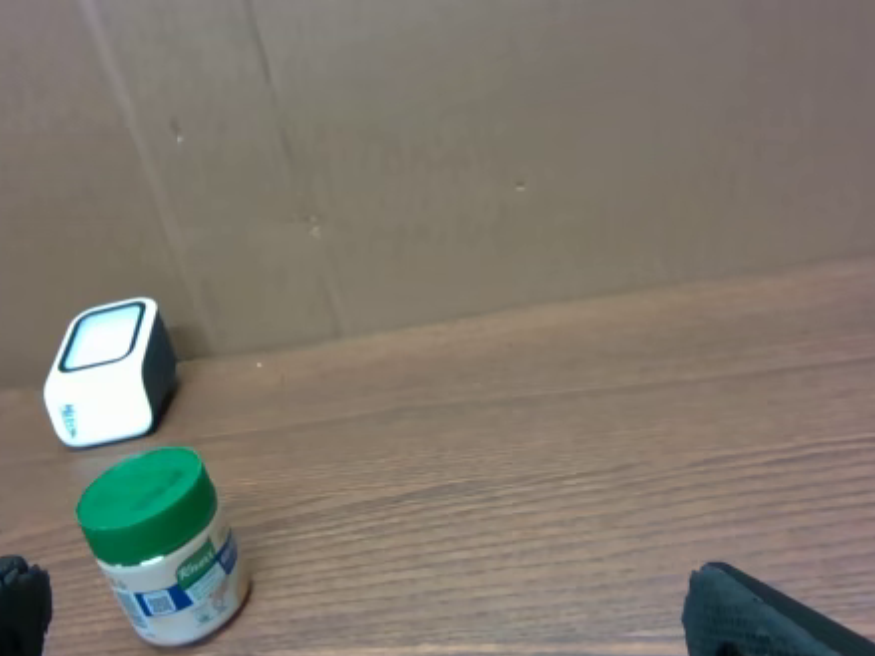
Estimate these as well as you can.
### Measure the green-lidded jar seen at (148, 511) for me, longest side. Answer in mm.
101 mm.

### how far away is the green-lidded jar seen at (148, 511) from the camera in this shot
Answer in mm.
305 mm.

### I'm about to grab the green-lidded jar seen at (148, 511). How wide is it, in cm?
6 cm.

